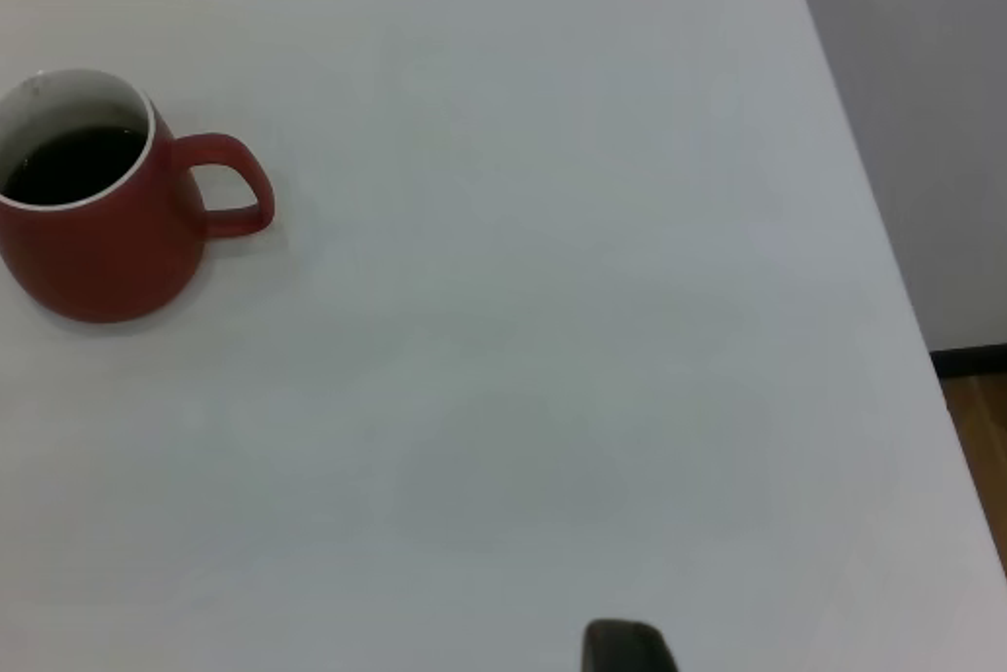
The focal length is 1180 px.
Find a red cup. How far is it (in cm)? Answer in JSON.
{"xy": [111, 256], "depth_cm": 51.4}
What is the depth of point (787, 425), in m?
0.52
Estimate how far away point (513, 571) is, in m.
0.49
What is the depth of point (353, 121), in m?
0.61
